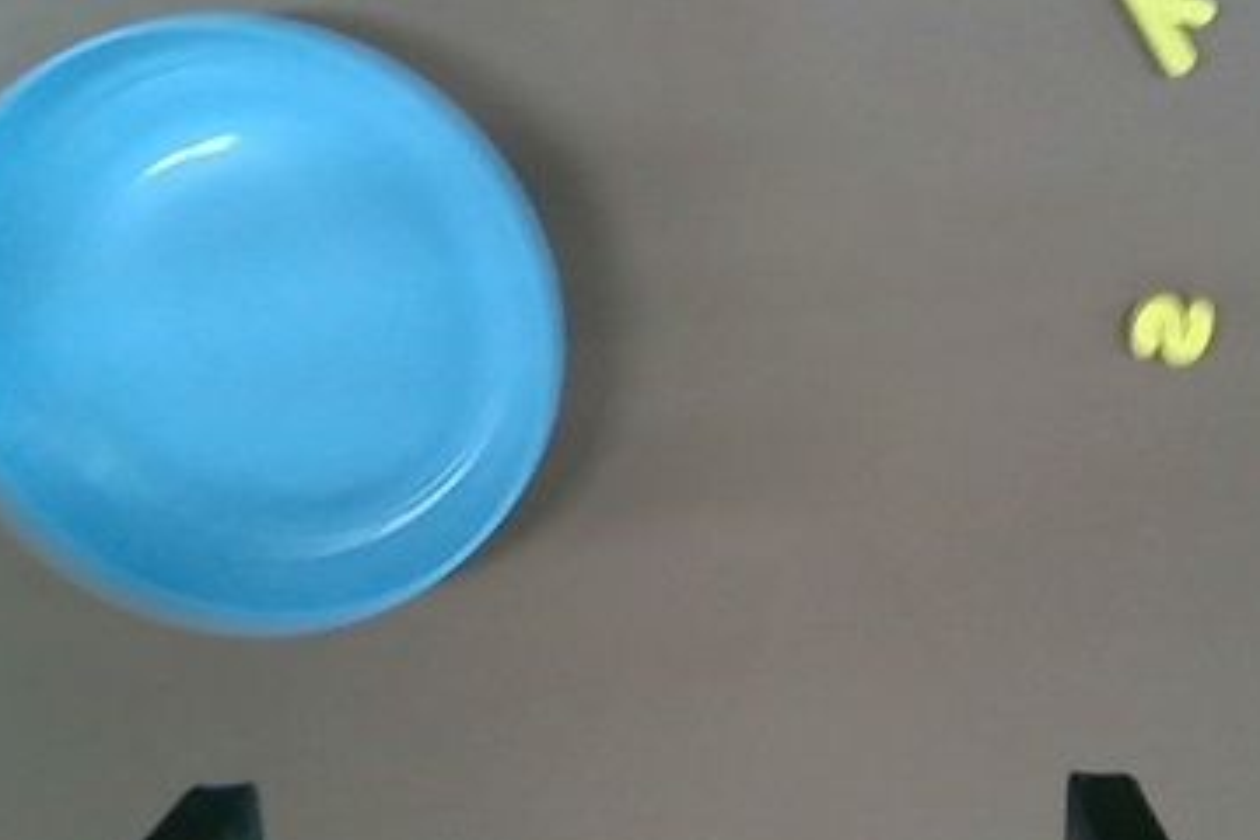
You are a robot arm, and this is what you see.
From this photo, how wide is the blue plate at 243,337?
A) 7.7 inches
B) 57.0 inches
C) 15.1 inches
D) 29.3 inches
A) 7.7 inches

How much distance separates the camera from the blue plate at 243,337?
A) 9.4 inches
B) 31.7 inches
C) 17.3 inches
C) 17.3 inches

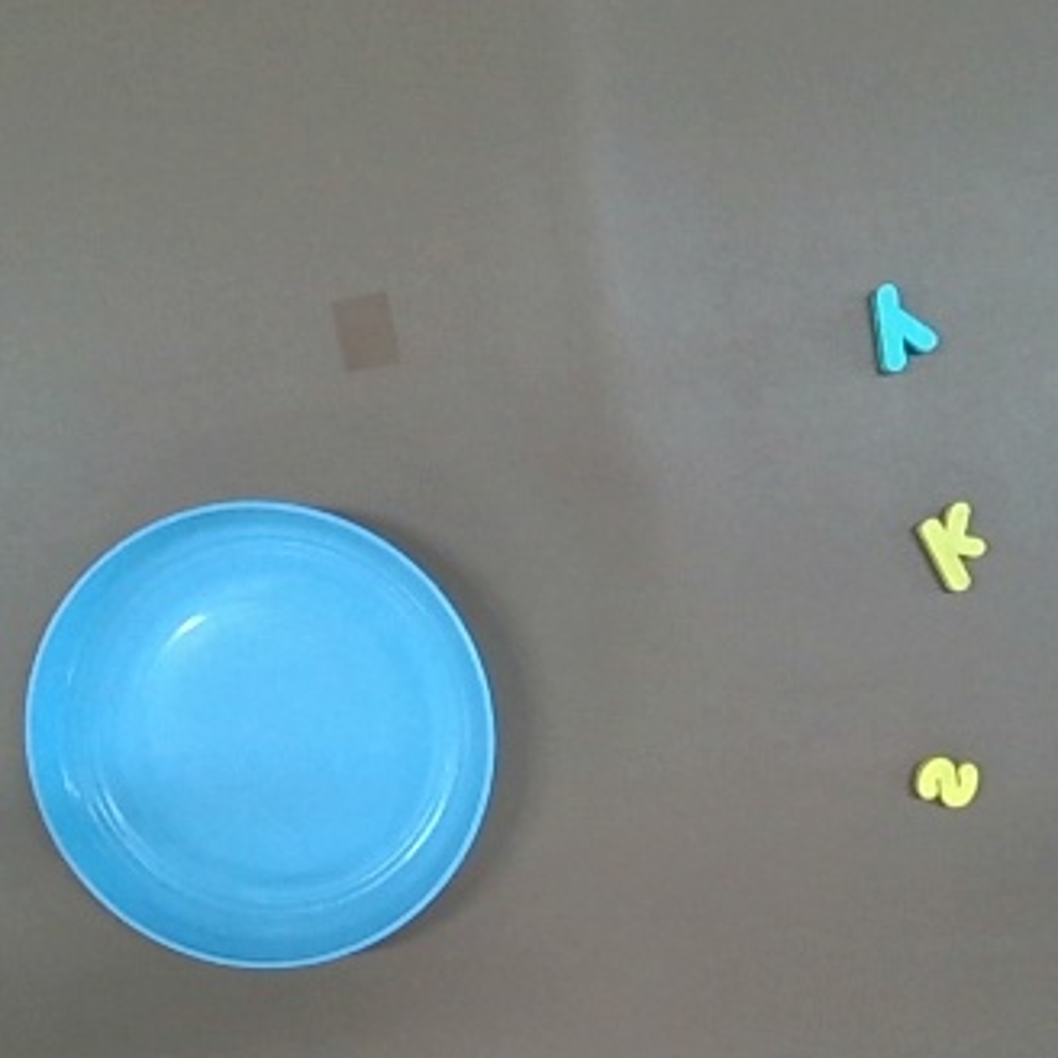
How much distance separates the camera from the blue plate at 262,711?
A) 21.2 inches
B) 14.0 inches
A) 21.2 inches

